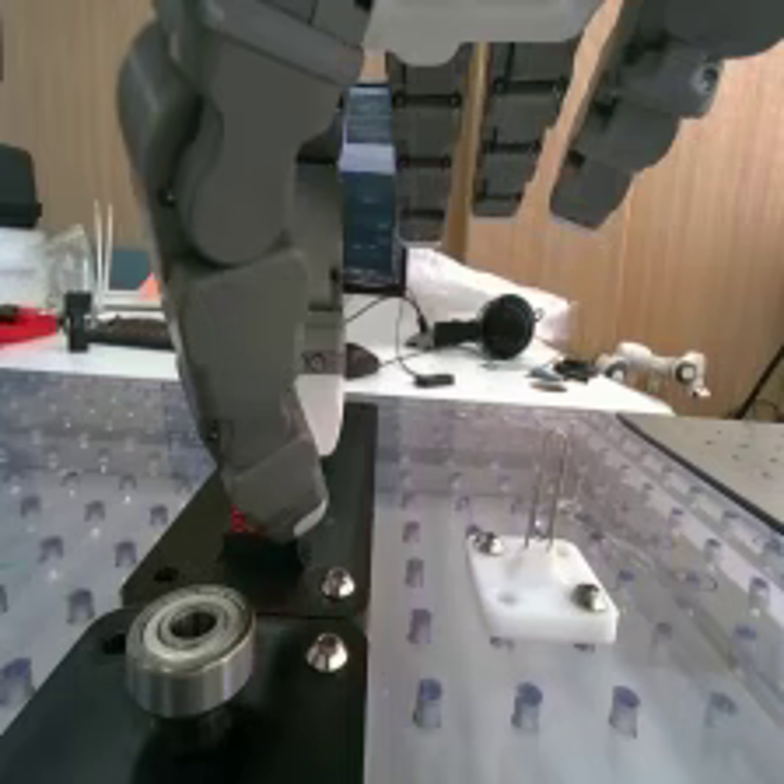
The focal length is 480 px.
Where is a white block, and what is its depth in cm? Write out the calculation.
Position in the image: (523, 593)
Opposite edges: (474, 584), (607, 594)
Apparent size = sqrt((607 - 474)^2 + (594 - 584)^2) = 133 px
Actual size ≈ 3.9 cm
Distance from the camera = focal length * actual size / apparent size = 480 * 3.9 / 133 = 14.1 cm
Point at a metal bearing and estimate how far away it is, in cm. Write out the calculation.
Position in the image: (190, 652)
Opposite edges: (127, 651), (253, 651)
Apparent size = 253 - 127 = 126 px
Actual size ≈ 2.2 cm
Distance from the camera = focal length * actual size / apparent size = 480 * 2.2 / 126 = 8.4 cm
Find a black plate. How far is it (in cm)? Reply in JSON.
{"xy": [355, 498], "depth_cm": 18.9}
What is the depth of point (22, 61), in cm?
252.8
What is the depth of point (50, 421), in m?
0.27
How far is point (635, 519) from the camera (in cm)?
21.3
